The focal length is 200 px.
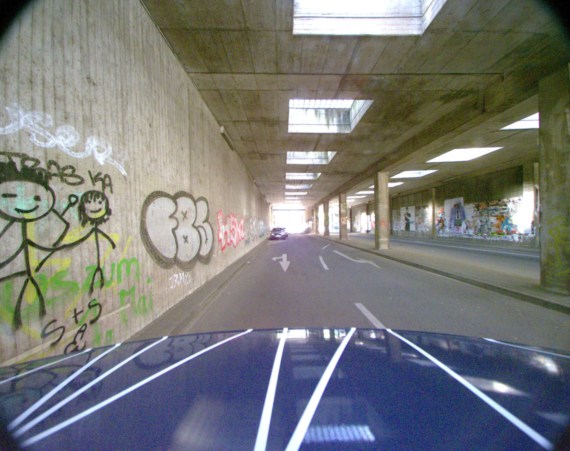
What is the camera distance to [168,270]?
3670 millimetres

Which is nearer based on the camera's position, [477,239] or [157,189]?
[157,189]

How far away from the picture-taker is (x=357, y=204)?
34266 millimetres

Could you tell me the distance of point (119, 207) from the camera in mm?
2607

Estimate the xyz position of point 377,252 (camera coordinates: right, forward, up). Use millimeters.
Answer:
(4684, 10244, -1286)

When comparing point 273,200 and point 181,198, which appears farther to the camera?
point 273,200

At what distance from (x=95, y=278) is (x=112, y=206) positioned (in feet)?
2.86

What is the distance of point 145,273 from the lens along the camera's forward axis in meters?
3.05

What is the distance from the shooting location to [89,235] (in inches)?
85.9

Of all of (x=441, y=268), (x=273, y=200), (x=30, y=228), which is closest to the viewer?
(x=30, y=228)

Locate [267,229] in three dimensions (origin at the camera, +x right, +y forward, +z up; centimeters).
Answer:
(-236, 2494, -21)

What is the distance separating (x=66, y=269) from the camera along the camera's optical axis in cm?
196

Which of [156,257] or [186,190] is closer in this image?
[156,257]

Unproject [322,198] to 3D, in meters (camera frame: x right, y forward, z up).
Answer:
(4.48, 24.44, 3.60)

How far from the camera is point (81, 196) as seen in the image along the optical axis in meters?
2.12

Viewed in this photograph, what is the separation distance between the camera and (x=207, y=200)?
5599 mm

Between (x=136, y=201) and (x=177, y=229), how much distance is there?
1187mm

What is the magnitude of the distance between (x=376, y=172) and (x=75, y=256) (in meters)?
11.5

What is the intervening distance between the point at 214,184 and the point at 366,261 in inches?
268

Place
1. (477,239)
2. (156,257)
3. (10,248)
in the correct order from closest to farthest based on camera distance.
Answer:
(10,248), (156,257), (477,239)

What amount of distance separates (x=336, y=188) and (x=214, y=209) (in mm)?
13998

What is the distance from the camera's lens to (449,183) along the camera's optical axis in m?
15.9

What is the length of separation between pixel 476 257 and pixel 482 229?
6.31m
